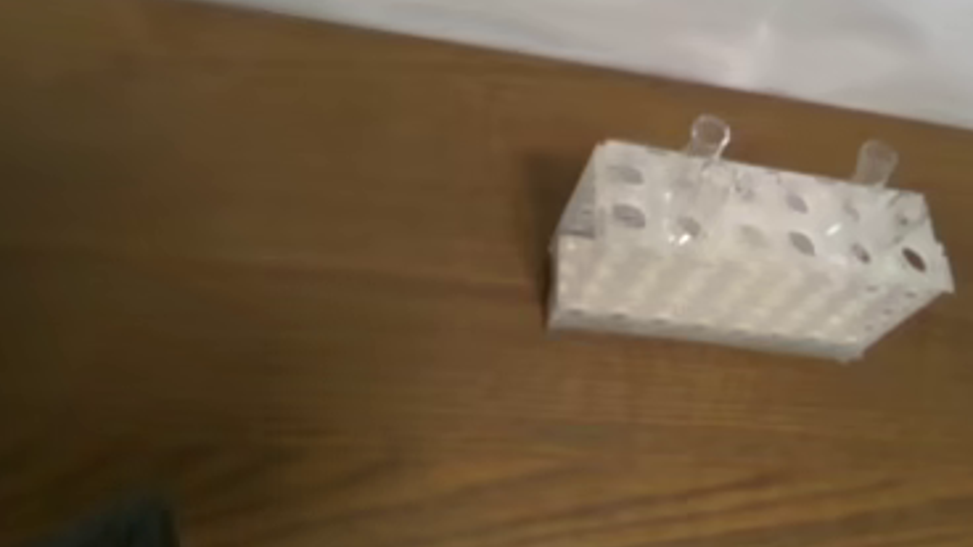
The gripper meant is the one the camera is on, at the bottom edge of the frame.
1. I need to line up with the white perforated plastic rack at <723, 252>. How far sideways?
Probably 5.4 cm right.
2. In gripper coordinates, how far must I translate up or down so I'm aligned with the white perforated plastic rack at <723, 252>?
The gripper should go 11.1 cm down.
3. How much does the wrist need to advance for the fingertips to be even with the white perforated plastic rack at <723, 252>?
Approximately 27.8 cm.
